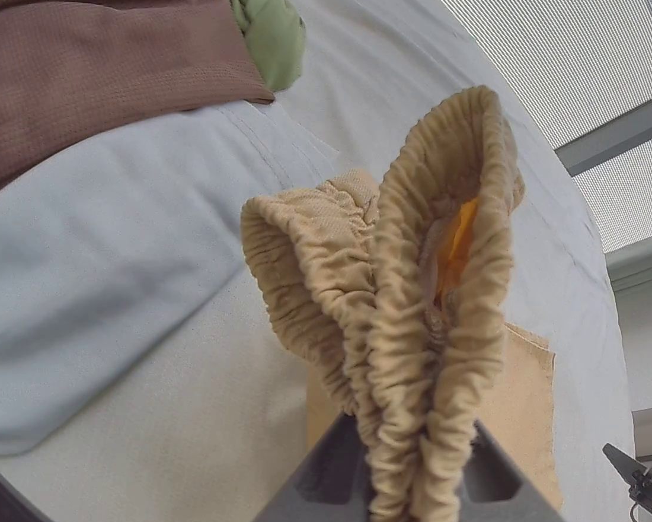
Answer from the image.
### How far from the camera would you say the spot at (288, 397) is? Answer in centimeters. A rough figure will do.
Around 18 centimeters.

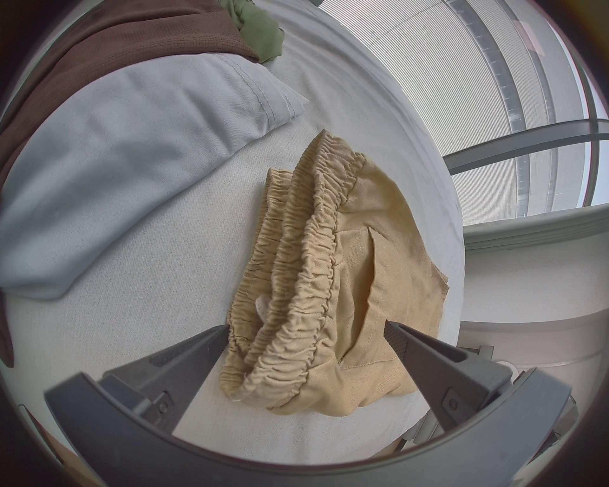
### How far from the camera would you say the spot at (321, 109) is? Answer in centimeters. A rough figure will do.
Around 16 centimeters.

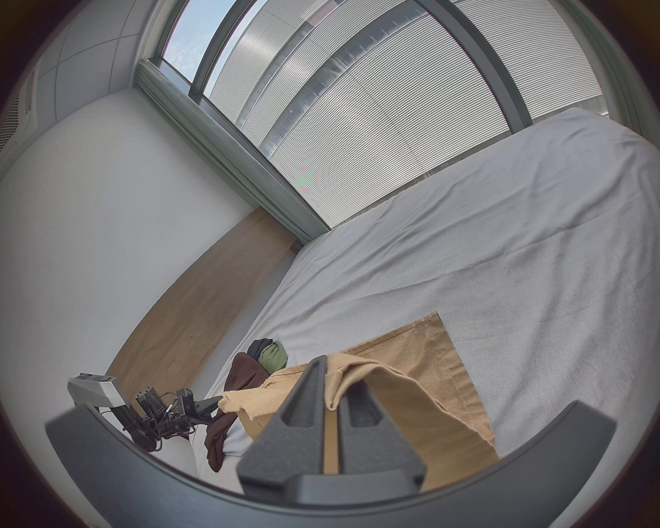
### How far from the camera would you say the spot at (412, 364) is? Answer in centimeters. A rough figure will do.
Around 25 centimeters.

